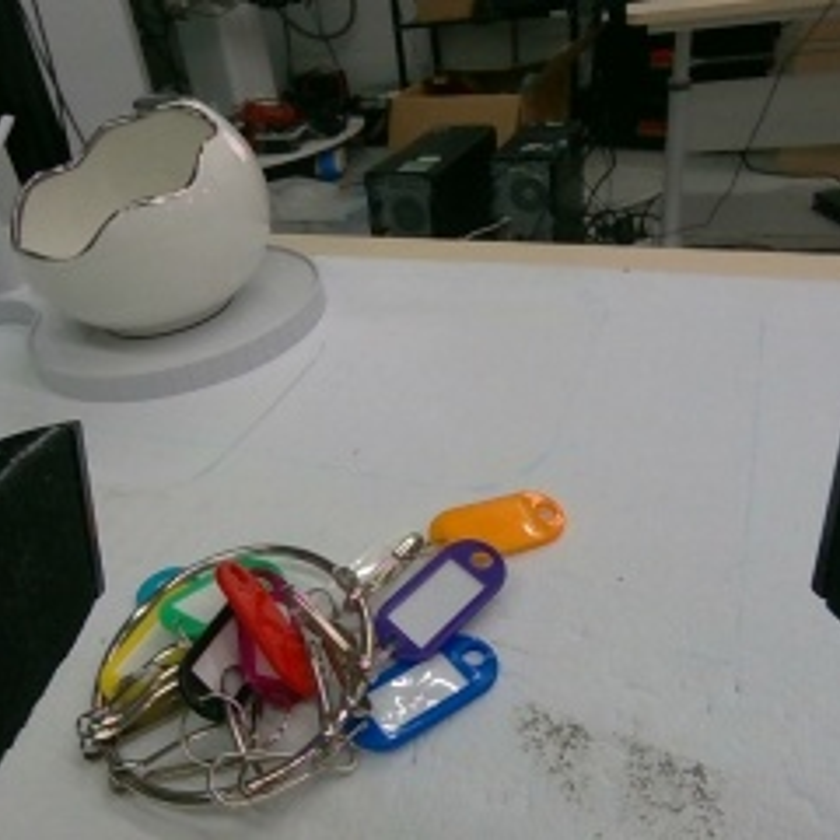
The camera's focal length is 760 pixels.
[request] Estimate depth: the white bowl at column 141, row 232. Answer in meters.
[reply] I'd estimate 0.344 meters.
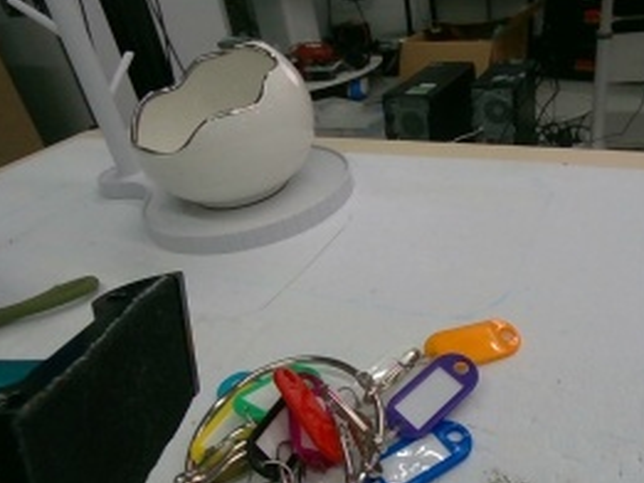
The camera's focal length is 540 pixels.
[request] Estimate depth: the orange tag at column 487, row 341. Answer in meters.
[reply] I'd estimate 0.256 meters.
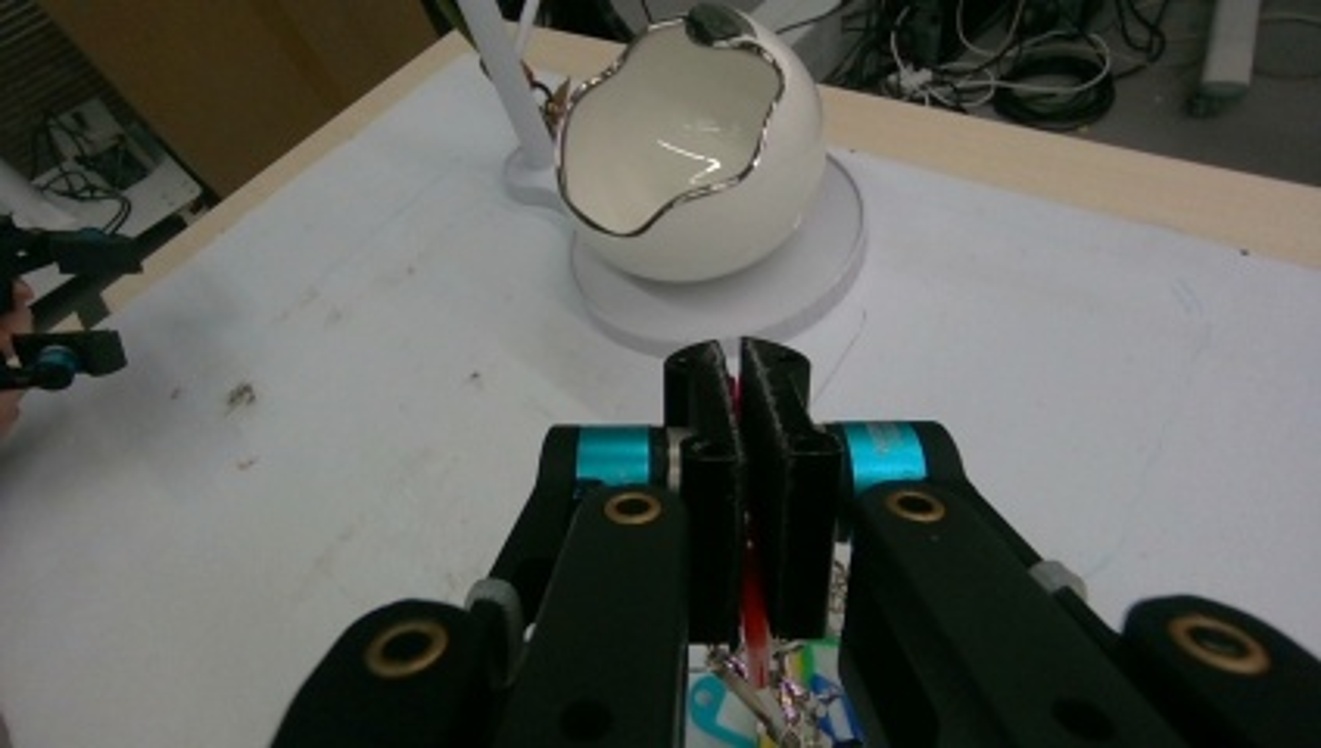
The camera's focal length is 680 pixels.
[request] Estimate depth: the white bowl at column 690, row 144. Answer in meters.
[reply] I'd estimate 0.375 meters.
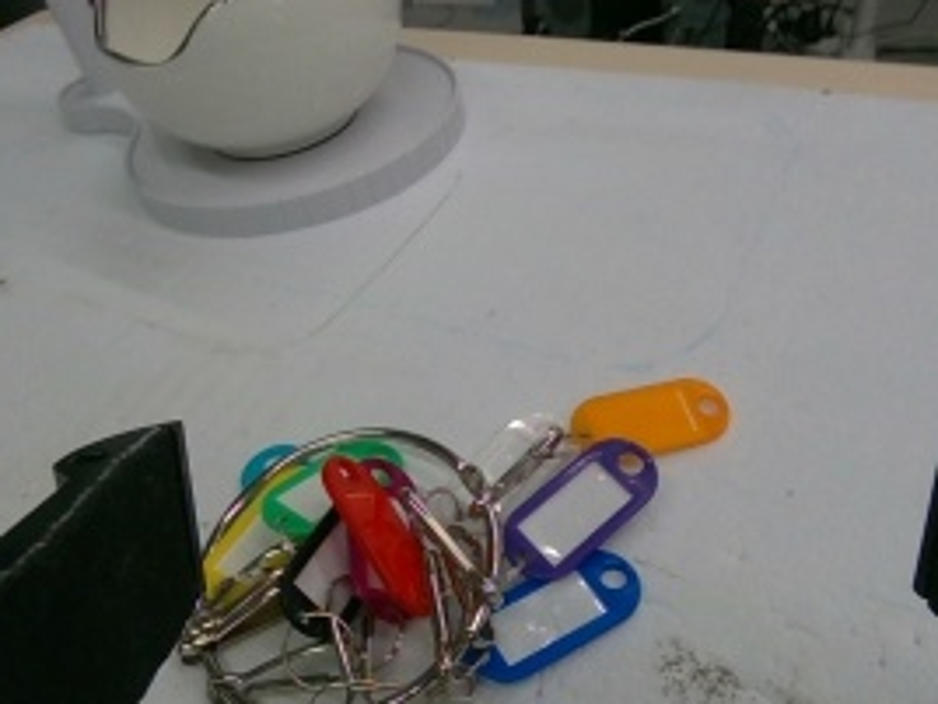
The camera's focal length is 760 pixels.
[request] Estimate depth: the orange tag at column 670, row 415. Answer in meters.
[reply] I'd estimate 0.221 meters.
